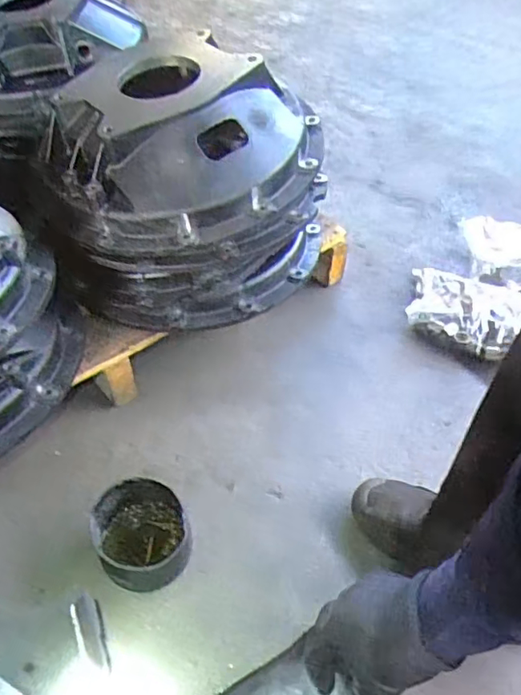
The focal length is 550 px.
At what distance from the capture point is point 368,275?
1128 millimetres

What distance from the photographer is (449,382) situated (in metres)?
0.925

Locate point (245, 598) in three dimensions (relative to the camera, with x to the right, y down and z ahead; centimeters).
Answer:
(-1.8, 30.8, 68.1)

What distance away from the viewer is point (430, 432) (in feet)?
2.790

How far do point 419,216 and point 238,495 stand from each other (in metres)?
0.818

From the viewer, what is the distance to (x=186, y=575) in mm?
701

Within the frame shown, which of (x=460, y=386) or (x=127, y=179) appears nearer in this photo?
(x=127, y=179)

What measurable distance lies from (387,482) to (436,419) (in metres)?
0.178

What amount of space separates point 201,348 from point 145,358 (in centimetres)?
9.9

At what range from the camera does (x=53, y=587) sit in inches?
27.48

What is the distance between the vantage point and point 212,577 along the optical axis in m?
0.699

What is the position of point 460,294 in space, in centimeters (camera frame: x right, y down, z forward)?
(36.9, -9.8, 102.1)

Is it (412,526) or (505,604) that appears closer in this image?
(505,604)

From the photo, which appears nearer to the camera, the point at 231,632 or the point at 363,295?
the point at 231,632

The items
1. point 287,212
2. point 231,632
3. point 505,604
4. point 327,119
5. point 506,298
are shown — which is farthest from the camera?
point 327,119

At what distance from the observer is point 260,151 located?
762mm

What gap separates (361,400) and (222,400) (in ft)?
0.755

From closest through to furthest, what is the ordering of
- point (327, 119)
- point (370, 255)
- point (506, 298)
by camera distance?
point (506, 298)
point (370, 255)
point (327, 119)

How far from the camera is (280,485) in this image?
78.4 centimetres

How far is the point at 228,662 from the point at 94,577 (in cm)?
20.2

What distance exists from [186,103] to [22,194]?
0.273 m

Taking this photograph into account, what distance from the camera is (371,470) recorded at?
0.802 metres

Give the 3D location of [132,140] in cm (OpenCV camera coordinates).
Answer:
(-16.8, -27.3, 72.9)
